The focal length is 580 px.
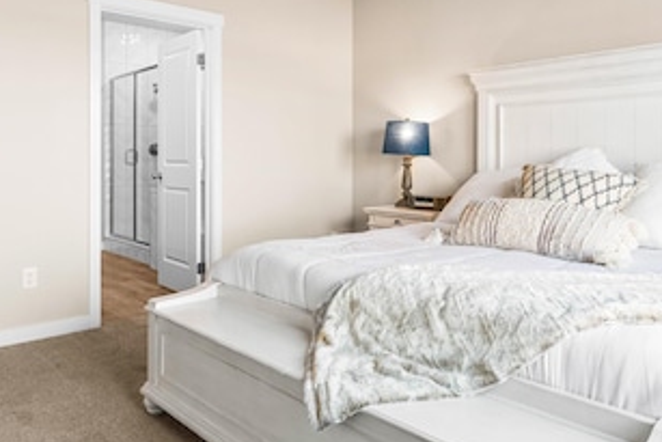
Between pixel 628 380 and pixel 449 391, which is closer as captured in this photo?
pixel 628 380

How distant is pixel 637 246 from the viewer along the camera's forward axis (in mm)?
2269

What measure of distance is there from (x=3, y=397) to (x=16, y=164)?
4.44 ft

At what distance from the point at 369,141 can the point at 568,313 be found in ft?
11.8

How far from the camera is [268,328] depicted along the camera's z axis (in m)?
2.14

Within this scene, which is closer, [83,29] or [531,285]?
[531,285]

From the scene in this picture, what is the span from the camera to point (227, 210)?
433 cm

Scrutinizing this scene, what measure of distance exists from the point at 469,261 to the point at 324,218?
9.18 feet

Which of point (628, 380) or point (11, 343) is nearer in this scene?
point (628, 380)

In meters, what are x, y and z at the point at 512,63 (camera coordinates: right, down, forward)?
(1.23, -1.06, 3.71)

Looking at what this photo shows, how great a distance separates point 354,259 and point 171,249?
9.59 ft

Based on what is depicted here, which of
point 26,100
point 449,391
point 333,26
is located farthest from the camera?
point 333,26

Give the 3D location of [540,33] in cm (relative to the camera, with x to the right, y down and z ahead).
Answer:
(137, -122, 356)

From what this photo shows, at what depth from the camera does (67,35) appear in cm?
358

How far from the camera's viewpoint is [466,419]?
1.39 m

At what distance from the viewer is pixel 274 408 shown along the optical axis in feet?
6.11

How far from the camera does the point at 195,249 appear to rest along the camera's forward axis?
14.4 feet

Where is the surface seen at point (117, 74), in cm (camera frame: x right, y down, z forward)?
(-227, -162, 651)

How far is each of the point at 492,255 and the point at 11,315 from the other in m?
2.75

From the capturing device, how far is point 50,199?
11.9 ft

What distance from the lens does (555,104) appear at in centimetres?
341

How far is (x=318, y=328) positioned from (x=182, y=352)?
2.40 ft

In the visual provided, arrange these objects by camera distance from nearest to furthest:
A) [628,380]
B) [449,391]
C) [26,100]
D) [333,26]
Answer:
[628,380] < [449,391] < [26,100] < [333,26]
